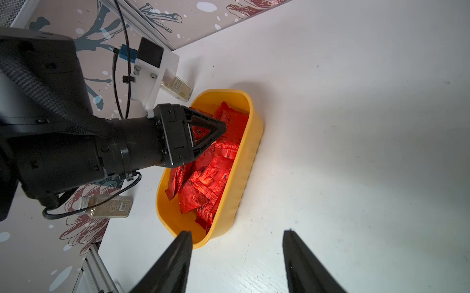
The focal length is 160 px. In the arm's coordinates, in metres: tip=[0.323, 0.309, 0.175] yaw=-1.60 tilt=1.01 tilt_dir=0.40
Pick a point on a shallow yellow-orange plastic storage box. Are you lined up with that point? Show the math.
Shallow yellow-orange plastic storage box: at (178, 222)
Where the gripper would land if it went straight down: (303, 230)
Gap right in the image ≈ -0.204 m
Gap up in the image ≈ 0.008 m
Image right, in the arm's axes = (cos(yaw), sin(yaw)) = (cos(-1.60), sin(-1.60)) = (-0.029, -1.000)
Image up, in the arm's axes = (-sin(yaw), cos(yaw)) = (1.000, -0.029)
Move = gap right × image right + gap up × image up = -0.204 × (-0.029, -1.000) + 0.008 × (1.000, -0.029) = (0.014, 0.204) m
New position = tip + move = (0.323, 0.309) + (0.014, 0.204) = (0.337, 0.513) m
Length of the move = √(0.014² + 0.204²) = 0.204 m
Lined up (within 0.02 m)? 0.204 ≥ 0.02, so no
